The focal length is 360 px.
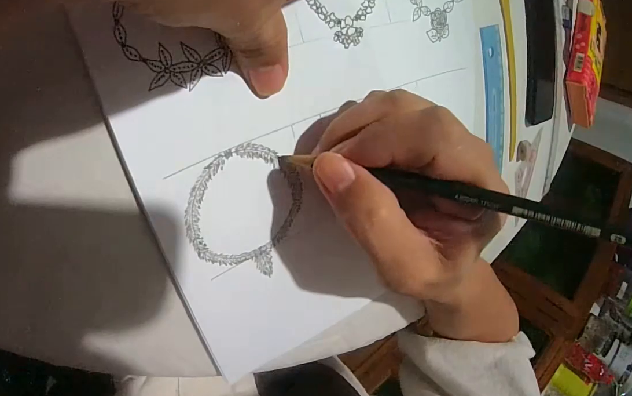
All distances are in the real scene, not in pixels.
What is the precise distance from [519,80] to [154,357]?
35.9 cm

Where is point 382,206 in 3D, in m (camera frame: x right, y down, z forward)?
(0.025, 0.003, 0.134)

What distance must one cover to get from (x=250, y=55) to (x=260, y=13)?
0.017m

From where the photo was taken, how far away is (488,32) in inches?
9.07

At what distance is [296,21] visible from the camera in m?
0.142

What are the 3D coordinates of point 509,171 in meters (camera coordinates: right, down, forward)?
(0.195, -0.026, 0.315)

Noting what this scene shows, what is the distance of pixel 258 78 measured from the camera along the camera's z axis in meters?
0.138

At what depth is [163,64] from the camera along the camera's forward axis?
4.56 inches

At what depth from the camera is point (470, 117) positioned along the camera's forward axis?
0.233 metres

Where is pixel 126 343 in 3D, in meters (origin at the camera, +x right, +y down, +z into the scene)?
(-0.090, 0.072, 0.146)

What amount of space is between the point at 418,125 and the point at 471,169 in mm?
25

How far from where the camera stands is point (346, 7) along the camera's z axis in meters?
0.154

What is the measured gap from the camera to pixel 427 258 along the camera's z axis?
0.477 feet

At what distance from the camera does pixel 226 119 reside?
139 millimetres

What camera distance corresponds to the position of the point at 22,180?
97mm
